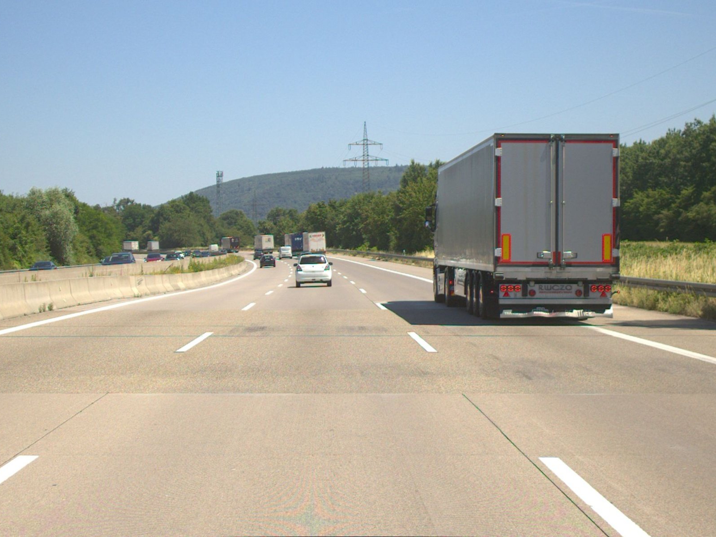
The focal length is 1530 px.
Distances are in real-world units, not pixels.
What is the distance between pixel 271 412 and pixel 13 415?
2409 millimetres

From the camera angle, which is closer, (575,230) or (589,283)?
(575,230)

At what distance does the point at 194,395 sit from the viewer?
16192mm

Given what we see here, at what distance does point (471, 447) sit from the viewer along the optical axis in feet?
38.9

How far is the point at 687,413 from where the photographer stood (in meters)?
14.6

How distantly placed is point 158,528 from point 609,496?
294cm

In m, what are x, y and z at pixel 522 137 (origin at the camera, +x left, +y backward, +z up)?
(-3.27, -30.44, 2.57)

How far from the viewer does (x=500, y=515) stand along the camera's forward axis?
29.6 ft

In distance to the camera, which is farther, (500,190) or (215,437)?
(500,190)

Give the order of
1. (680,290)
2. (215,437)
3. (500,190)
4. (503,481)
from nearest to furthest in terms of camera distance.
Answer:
(503,481) → (215,437) → (500,190) → (680,290)

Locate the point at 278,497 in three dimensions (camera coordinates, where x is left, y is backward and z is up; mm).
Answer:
(496, -9503, -1408)

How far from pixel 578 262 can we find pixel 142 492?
21748 mm

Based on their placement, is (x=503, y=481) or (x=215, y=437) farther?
(x=215, y=437)

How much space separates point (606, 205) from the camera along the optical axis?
30548mm

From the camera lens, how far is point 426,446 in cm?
1204

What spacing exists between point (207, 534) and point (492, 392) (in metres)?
8.56

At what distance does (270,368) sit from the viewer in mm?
19847

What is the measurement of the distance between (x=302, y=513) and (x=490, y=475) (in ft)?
6.48

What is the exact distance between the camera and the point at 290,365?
66.0ft

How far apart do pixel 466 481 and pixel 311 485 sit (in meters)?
1.06

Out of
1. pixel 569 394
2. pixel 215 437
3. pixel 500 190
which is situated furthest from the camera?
pixel 500 190

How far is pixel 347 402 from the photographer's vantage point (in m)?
15.5

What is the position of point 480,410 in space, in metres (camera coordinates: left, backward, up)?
(-1.18, -14.80, -1.36)
